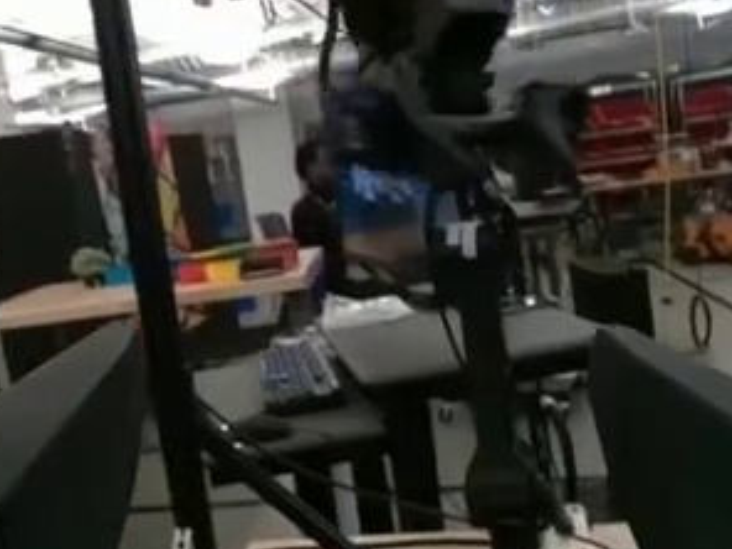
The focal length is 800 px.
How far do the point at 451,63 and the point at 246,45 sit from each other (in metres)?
4.650

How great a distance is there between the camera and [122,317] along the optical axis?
2.929 metres

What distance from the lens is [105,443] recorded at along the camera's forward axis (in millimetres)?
84

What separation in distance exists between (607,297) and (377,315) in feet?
8.654

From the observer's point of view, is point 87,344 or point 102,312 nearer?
point 87,344

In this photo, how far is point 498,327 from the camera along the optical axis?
0.857m

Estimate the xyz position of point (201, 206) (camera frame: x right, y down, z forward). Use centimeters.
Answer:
(-102.6, -42.5, 489.8)

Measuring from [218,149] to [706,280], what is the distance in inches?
140.12

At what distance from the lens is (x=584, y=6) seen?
530.1 centimetres

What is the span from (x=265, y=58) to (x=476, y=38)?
4660mm

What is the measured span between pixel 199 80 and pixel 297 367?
146.77 inches

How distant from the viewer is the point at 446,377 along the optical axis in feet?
4.492

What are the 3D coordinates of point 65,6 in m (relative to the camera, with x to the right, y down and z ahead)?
(-1.821, -1.623, 4.629)

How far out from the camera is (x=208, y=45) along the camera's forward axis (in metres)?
4.900

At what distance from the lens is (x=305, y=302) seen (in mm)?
2824

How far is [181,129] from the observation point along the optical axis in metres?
5.034

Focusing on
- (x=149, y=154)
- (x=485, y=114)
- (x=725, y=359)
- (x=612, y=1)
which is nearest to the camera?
(x=485, y=114)

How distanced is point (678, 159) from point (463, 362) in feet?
16.843

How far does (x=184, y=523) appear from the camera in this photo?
92.0cm

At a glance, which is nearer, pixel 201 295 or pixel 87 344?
pixel 87 344

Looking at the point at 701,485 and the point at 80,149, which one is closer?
the point at 701,485

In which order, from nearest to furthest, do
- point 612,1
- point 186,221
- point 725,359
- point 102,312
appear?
point 102,312, point 725,359, point 186,221, point 612,1

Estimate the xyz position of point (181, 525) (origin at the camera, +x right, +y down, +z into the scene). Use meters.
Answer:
(-0.213, 0.286, 0.921)
